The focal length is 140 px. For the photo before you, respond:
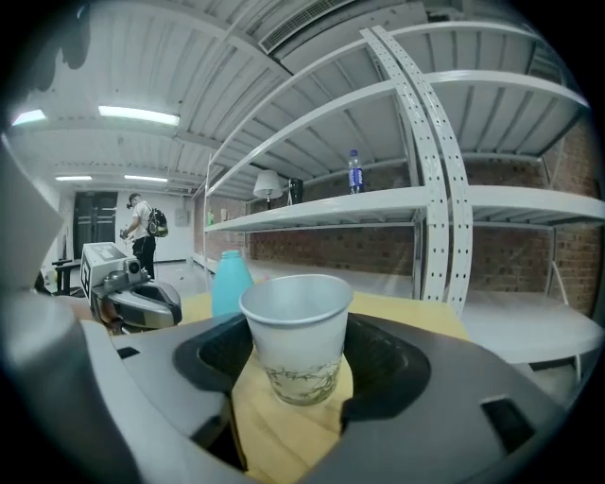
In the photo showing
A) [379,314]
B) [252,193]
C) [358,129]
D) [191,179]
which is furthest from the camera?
[191,179]

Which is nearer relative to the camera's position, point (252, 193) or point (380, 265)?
point (380, 265)

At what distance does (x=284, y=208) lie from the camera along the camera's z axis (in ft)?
1.966

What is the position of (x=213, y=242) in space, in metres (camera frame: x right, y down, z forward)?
(-2.126, -0.063, 3.243)

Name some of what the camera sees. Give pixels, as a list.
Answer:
- cup (301, 341)

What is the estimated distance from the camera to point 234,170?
36.90 inches

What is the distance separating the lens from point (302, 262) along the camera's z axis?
1395 millimetres

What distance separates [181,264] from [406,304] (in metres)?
5.960

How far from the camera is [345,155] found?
82.0 cm

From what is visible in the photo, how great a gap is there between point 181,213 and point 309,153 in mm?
6109

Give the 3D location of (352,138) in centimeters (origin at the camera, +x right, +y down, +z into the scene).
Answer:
(28.5, -57.5, 64.3)

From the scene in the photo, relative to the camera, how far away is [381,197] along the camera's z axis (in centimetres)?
34.7

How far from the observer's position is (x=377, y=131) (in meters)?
0.554

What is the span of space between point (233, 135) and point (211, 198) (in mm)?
2918

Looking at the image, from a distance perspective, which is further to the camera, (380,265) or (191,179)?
(191,179)

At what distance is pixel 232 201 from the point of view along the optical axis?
2.448m

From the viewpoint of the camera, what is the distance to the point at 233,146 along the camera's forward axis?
1.196m

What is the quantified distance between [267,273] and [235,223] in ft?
1.473
